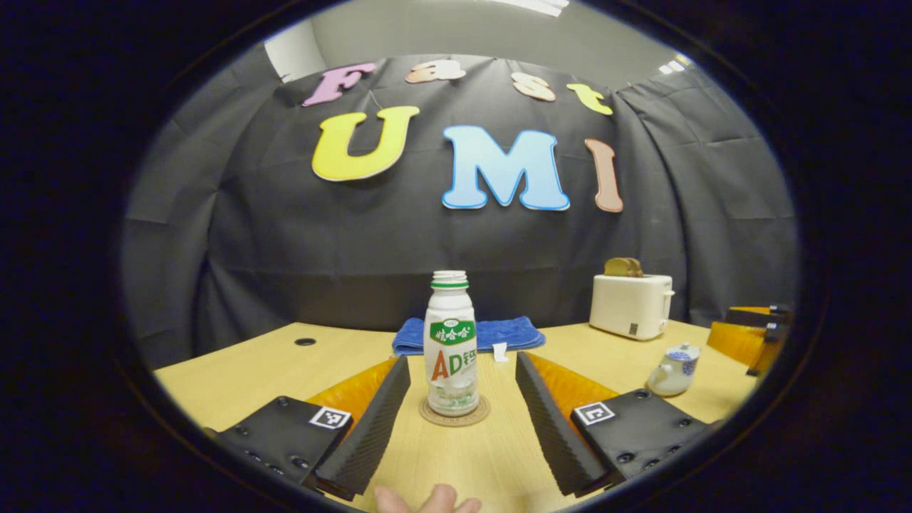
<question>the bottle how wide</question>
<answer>5.7 cm.</answer>
